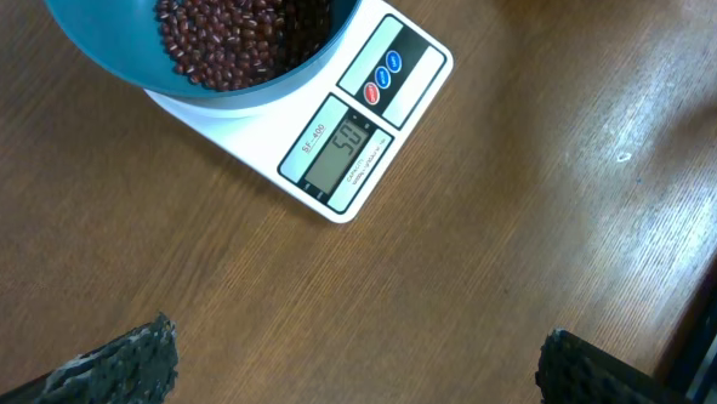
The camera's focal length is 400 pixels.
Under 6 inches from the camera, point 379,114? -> No.
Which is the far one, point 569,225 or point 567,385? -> Point 569,225.
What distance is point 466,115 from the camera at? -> Roughly 11.9 inches.
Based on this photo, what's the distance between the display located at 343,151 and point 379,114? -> Roughly 1.4 inches.
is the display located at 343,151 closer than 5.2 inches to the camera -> No.
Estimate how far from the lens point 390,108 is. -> Roughly 11.2 inches.
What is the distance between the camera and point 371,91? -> Roughly 11.1 inches.
